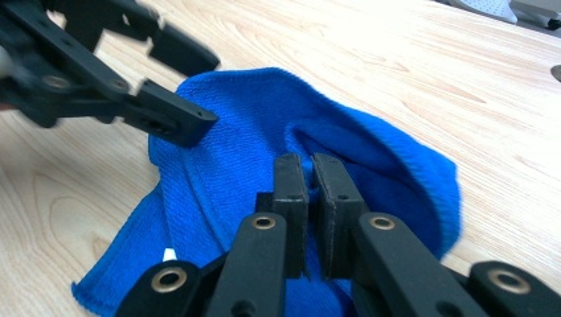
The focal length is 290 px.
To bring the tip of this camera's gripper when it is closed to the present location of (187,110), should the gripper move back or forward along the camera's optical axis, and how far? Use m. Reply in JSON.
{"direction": "forward", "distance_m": 0.019}

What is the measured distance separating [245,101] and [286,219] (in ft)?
0.359

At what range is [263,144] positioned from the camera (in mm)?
180

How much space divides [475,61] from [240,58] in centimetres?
24.2

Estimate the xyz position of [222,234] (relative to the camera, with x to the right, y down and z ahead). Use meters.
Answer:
(-0.029, 0.039, 0.146)

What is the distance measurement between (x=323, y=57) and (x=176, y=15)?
185 mm

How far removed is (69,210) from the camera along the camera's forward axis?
17.0 centimetres

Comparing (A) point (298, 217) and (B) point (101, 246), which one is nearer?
(A) point (298, 217)

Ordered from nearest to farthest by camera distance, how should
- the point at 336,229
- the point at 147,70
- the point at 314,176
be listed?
the point at 336,229, the point at 314,176, the point at 147,70

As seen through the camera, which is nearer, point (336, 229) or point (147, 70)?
point (336, 229)

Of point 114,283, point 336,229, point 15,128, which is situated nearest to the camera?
point 336,229

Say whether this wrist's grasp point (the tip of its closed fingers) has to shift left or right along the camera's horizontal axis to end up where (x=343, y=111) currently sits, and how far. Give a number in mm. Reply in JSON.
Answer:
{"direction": "right", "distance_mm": 23}

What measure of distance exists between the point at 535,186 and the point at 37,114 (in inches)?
11.37

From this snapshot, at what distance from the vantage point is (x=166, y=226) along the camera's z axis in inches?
6.34

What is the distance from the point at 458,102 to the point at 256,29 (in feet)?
0.714

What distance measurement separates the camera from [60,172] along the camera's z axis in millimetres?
187

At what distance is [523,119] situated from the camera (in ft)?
0.785

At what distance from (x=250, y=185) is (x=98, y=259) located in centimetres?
9.0

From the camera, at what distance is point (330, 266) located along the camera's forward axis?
77 millimetres

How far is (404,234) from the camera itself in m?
0.064

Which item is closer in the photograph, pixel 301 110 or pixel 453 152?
pixel 301 110

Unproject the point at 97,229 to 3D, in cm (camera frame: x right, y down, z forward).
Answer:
(-10.4, 4.1, 16.3)

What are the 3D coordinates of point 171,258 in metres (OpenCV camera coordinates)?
(-0.055, 0.051, 0.145)

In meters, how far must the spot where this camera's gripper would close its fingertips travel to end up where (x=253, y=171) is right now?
0.069

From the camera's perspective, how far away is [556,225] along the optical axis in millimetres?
176

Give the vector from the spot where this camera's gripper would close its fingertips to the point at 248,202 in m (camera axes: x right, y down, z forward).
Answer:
(-0.027, 0.019, 0.055)

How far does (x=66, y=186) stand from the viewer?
0.593ft
